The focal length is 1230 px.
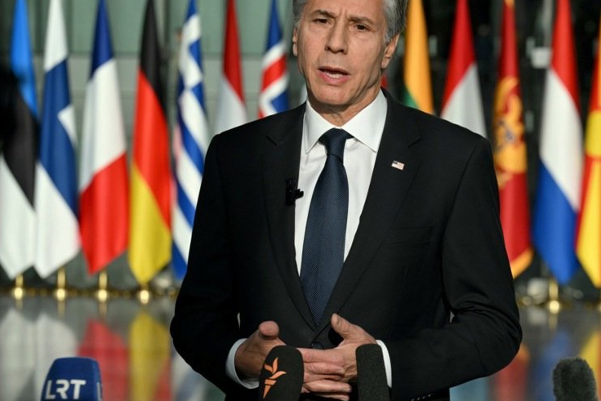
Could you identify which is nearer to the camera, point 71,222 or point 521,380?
point 521,380

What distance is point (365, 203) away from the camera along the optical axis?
6.75ft

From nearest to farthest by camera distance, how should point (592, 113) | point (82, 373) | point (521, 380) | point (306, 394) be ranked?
point (306, 394), point (82, 373), point (521, 380), point (592, 113)

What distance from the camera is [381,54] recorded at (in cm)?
209

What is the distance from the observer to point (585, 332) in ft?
34.4

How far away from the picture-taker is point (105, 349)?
30.9 feet

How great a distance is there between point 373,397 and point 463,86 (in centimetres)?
985

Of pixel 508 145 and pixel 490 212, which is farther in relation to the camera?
pixel 508 145

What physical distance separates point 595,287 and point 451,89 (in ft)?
8.96

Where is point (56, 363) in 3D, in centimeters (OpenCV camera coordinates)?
(-50, 34, 256)

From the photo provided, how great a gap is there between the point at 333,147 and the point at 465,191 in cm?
24

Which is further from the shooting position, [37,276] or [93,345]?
[37,276]

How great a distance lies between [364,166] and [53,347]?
7.68 meters

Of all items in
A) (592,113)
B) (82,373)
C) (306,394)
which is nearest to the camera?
(306,394)

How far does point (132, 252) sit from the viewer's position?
1177cm

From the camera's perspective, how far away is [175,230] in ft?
37.9

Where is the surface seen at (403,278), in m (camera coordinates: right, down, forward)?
(0.17, 0.13, 2.03)

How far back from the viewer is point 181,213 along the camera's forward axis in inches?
452

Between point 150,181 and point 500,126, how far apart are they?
335 centimetres

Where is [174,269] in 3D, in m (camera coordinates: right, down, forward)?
(-1.19, 0.65, 11.69)

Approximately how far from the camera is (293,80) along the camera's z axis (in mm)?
12922

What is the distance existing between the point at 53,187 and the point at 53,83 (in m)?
0.98

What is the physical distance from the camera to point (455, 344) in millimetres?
1979
